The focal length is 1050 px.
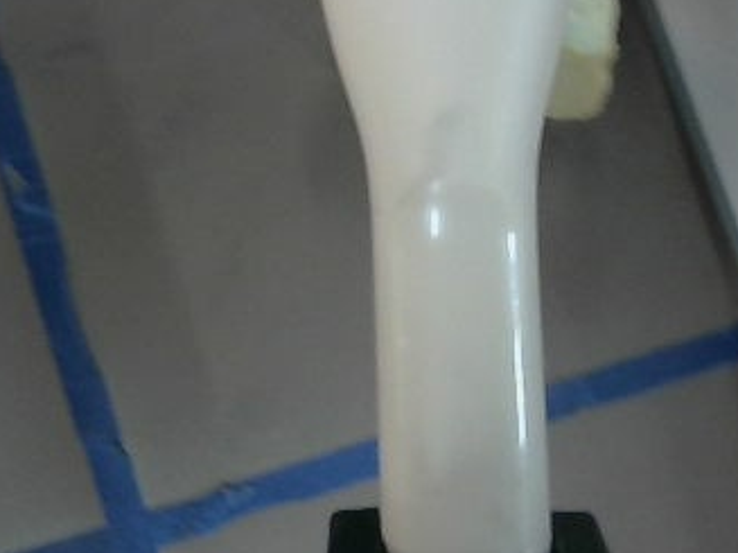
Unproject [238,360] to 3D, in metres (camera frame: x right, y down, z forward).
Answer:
(-0.033, 0.021, 0.269)

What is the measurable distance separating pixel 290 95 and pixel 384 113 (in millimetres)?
129

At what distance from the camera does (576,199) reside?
0.280m

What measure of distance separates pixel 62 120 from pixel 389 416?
0.152 m

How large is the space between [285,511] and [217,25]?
0.411ft

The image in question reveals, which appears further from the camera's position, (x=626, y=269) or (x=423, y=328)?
(x=626, y=269)

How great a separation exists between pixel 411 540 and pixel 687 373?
16.7cm

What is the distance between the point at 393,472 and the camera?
0.470 ft

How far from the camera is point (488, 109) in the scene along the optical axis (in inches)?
5.45

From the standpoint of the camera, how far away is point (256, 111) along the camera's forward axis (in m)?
0.266

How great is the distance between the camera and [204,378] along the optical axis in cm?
26.8

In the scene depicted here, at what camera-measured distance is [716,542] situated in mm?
291

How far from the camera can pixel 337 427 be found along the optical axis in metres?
0.274

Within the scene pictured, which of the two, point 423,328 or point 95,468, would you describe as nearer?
point 423,328

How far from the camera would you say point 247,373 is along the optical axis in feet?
0.885

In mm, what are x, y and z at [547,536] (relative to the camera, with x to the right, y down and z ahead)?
(24, 35, 144)

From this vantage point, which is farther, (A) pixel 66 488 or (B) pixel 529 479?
(A) pixel 66 488

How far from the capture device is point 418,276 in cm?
14.0

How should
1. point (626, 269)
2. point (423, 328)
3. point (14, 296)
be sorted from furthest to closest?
point (626, 269), point (14, 296), point (423, 328)

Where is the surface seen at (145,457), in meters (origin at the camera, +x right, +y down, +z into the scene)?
(-0.056, 0.045, 0.268)

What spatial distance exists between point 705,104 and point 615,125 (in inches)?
1.03

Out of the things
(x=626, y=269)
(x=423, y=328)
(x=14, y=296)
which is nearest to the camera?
(x=423, y=328)

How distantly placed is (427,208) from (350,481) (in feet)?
0.494
